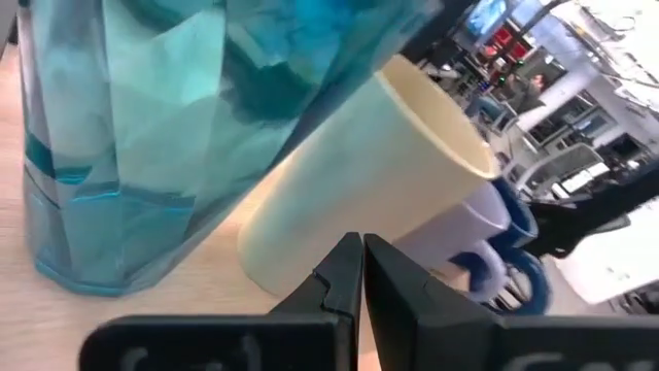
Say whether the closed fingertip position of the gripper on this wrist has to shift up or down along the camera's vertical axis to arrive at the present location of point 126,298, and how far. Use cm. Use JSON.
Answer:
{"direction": "down", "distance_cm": 7.1}

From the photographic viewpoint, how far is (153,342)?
3.5 centimetres

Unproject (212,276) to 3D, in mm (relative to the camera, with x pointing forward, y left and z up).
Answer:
(329, 119, -87)

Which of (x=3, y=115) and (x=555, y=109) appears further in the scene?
(x=555, y=109)

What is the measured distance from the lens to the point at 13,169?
279mm

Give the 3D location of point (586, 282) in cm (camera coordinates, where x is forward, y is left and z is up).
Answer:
(342.7, -264.2, -97.9)

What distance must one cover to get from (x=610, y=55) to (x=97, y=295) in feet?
15.725

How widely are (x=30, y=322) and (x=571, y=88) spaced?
4710 mm

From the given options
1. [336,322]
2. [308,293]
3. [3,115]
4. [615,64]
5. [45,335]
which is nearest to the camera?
[336,322]

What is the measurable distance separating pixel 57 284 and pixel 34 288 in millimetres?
13

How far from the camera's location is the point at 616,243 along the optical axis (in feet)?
10.660

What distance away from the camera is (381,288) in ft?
0.260

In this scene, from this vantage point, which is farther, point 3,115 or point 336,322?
point 3,115

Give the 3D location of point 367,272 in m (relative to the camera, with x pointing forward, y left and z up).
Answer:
(0.093, -0.010, -0.023)

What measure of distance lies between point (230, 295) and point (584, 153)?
3.587m

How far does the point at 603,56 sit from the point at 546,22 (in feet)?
2.298

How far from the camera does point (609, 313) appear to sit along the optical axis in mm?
3471

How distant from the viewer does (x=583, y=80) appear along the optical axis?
12.008 ft

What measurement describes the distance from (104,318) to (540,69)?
15.158 feet

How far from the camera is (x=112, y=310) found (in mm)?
261

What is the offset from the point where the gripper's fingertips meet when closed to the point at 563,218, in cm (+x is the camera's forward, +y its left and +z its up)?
(38.4, -33.6, -2.6)

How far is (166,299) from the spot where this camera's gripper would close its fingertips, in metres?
0.252

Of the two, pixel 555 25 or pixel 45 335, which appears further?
pixel 555 25

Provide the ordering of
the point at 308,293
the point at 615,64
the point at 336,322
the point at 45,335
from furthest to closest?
the point at 615,64 > the point at 45,335 > the point at 308,293 > the point at 336,322

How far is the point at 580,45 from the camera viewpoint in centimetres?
360.5

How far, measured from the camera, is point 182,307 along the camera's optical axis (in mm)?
297

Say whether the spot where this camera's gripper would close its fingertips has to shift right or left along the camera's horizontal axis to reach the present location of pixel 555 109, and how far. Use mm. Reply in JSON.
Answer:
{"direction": "right", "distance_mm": 2573}
